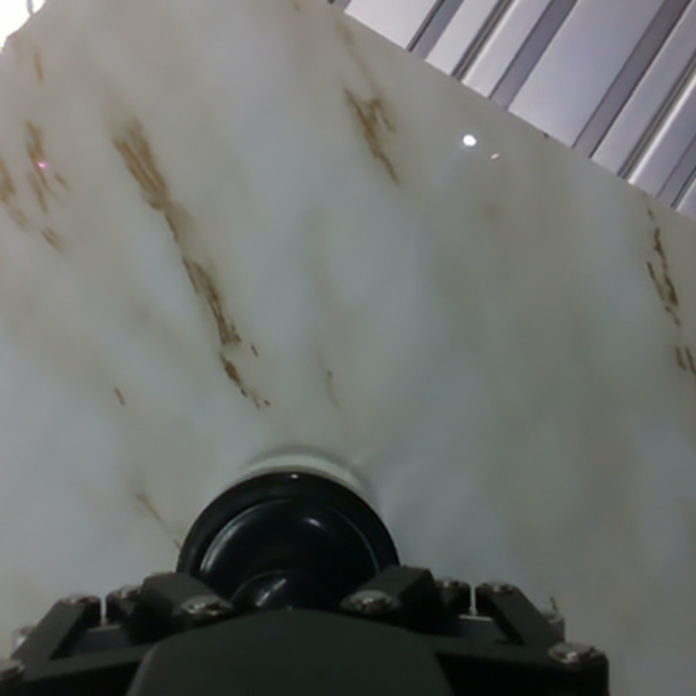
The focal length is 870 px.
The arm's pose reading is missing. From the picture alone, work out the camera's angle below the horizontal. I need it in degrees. 87 degrees
